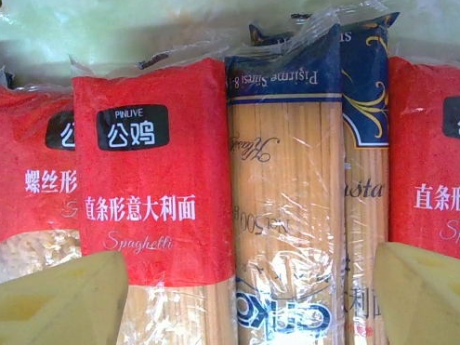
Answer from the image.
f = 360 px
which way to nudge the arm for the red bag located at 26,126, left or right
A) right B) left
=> B
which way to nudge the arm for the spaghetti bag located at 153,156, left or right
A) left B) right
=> A
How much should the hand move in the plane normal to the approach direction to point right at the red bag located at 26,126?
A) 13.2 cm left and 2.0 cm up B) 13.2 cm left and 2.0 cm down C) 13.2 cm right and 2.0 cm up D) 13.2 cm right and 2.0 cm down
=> B
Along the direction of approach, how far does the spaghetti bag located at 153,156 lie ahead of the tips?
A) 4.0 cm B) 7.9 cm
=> B
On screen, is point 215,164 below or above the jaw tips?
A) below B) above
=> B
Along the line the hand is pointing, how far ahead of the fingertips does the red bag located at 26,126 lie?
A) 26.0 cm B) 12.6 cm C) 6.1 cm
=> B
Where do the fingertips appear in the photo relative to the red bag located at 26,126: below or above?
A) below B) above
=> A
